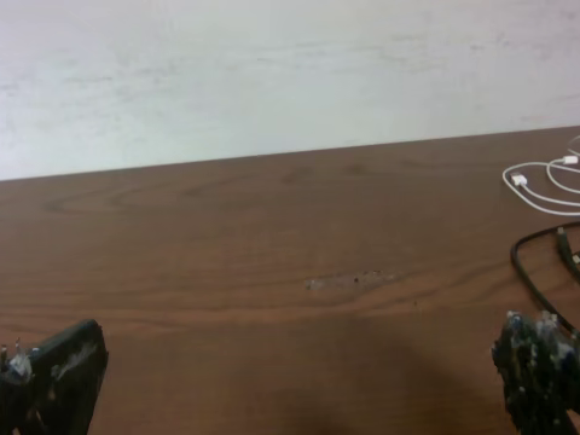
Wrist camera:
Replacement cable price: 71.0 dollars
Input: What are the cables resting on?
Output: The cables are resting on a brown wood-grain surface.
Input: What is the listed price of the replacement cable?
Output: 71.0 dollars
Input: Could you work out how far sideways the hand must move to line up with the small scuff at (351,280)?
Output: 0.051 m right.
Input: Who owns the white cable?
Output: The photo can't tell us who owns the white cable.
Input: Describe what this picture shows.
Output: A mostly empty brown wood-grain surface with a pale wall behind it, white and black cables at the right, and two dark, worn gripper fingers at the lower corners.
